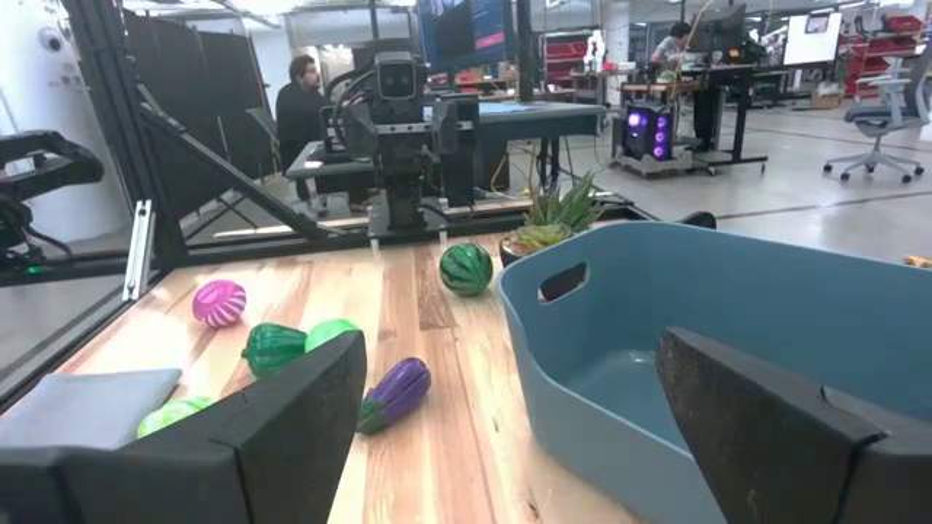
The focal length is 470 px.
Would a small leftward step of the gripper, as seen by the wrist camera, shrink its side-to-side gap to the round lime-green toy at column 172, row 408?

yes

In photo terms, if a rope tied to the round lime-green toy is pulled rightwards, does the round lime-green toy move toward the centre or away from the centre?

toward the centre

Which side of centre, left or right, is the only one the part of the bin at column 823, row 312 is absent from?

left

